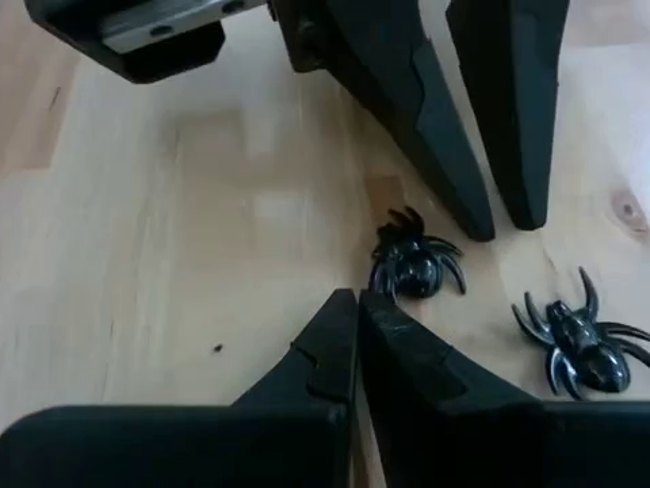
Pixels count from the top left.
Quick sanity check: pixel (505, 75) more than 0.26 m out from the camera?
No
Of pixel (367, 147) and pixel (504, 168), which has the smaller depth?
Pixel (504, 168)
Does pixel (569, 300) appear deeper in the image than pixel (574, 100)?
No
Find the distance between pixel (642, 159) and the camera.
0.130 m
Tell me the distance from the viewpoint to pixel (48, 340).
0.111 m
